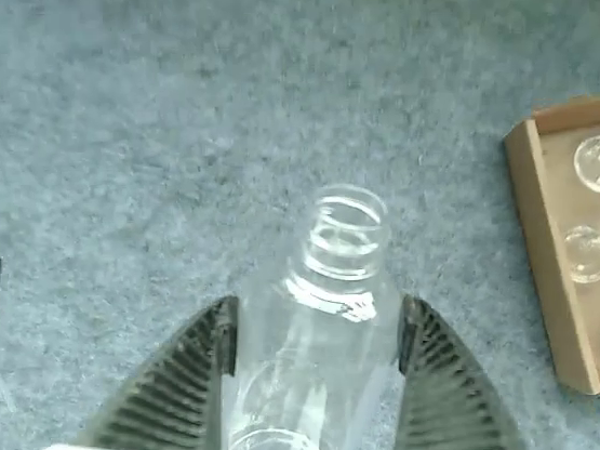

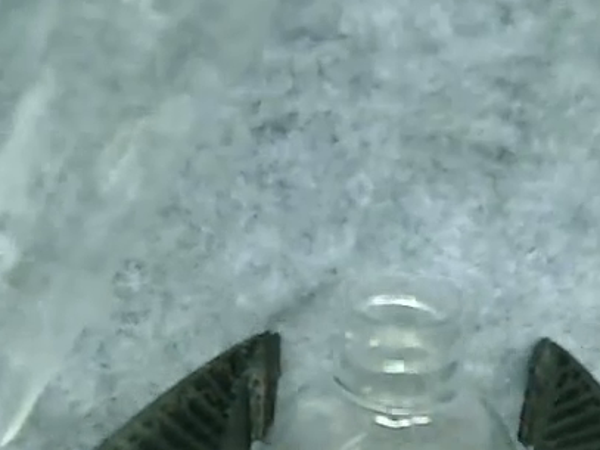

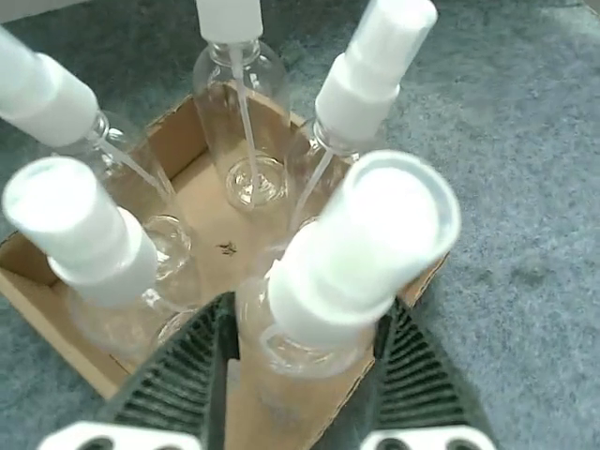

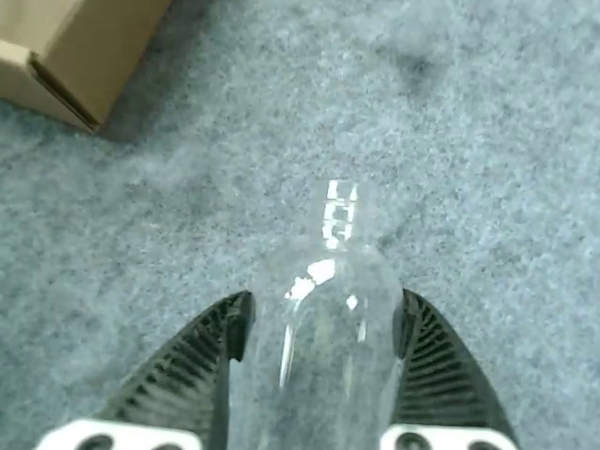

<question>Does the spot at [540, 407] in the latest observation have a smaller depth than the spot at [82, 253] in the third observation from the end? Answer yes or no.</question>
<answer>No</answer>
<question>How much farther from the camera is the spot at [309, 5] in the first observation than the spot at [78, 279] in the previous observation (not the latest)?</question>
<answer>217 mm</answer>
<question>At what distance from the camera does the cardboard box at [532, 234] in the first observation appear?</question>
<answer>~283 mm</answer>
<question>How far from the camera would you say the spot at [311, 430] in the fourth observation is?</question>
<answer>~129 mm</answer>
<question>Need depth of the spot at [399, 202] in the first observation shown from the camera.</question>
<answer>~305 mm</answer>
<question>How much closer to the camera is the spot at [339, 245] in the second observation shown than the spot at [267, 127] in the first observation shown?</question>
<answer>204 mm</answer>
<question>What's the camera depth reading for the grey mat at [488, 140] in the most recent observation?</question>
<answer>~157 mm</answer>
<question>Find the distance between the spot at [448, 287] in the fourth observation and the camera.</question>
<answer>~145 mm</answer>
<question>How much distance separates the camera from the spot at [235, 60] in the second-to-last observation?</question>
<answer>~166 mm</answer>
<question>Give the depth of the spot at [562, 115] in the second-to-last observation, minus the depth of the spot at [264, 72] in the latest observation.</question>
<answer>138 mm</answer>
